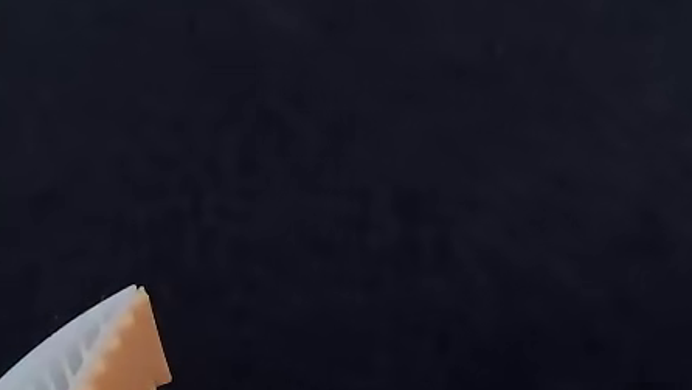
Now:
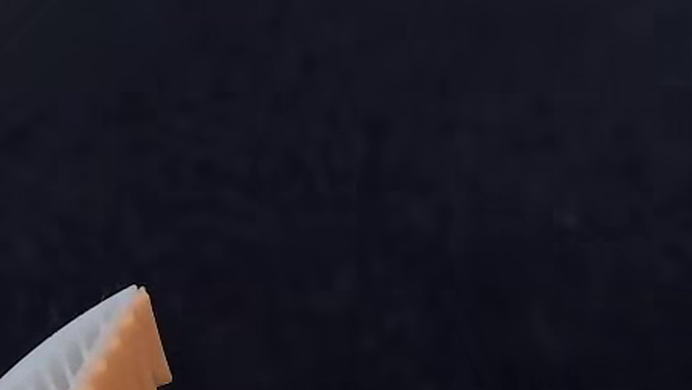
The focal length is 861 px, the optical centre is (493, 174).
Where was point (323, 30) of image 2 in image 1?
[350, 97]
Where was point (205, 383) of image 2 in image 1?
out of view
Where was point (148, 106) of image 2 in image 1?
[175, 175]
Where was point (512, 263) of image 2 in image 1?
[539, 344]
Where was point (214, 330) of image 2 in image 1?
out of view
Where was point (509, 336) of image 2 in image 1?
out of view
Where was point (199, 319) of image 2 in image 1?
out of view
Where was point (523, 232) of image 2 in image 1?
[550, 312]
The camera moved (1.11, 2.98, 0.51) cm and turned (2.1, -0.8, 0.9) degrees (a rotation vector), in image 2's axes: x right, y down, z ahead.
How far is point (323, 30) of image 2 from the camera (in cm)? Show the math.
Match in image 1: (350, 97)
Lens distortion: small
Without the rotation = (350, 97) rotated by (-2.1, 0.8, -0.9) degrees = (362, 131)
Parallax in y = 131 - 30 = 101 px
Pixels from centre = 131 - 174 = -43 px
Depth = (focal length · move down - pixels from centre · move ahead) / parallax = (861 · 2.98 - (-43) · 0.51) / 101 = (2565.78 - (-21.93)) / 101 = 2587.71 / 101 = 25.6 cm
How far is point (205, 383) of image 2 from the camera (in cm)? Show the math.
Match in image 1: out of view, so can't triangulate
Depth ≈ 18.8 cm
